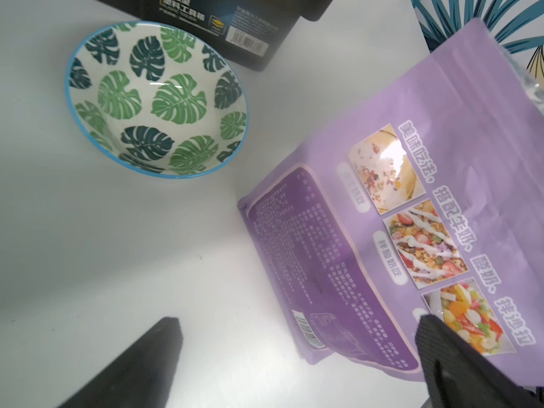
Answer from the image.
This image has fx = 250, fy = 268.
offset to the bowl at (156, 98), gripper frame: 13.0cm to the left, 5.1cm up, 17.5cm forward
